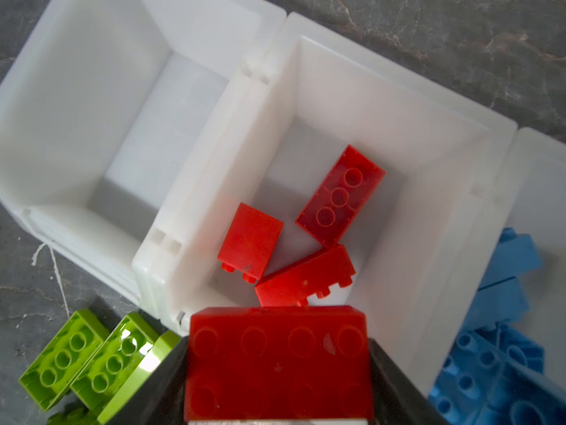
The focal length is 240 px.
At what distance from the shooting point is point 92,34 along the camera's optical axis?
0.468 ft

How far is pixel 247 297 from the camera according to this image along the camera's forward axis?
0.597ft

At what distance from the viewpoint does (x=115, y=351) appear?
179 mm

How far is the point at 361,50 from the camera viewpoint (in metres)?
0.12

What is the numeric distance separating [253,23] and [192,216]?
100 mm

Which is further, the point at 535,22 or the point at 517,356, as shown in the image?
the point at 535,22

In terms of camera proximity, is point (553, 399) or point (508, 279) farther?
point (508, 279)

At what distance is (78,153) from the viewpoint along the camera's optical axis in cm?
16.9

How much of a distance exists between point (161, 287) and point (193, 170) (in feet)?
0.18

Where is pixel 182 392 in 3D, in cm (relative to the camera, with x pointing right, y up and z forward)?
(-3.5, -5.9, 8.3)

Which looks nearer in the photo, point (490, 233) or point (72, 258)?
point (490, 233)

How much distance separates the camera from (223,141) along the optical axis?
114mm

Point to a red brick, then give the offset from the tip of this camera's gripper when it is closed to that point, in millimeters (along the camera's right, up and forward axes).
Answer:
(277, 352), offset (0, 6, -15)

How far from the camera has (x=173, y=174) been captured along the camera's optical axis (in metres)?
0.20

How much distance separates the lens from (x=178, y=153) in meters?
0.20

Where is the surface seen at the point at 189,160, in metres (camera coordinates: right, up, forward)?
(-0.046, 0.024, 0.116)

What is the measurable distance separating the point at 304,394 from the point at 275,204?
0.417 feet

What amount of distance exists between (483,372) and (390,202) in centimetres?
10.6
